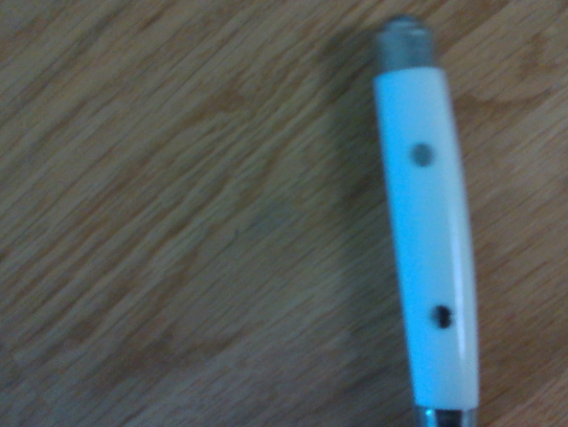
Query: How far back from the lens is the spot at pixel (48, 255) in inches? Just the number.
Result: 6.2
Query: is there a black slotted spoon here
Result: Nope
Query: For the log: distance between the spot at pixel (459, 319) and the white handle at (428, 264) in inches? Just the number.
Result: 0.5
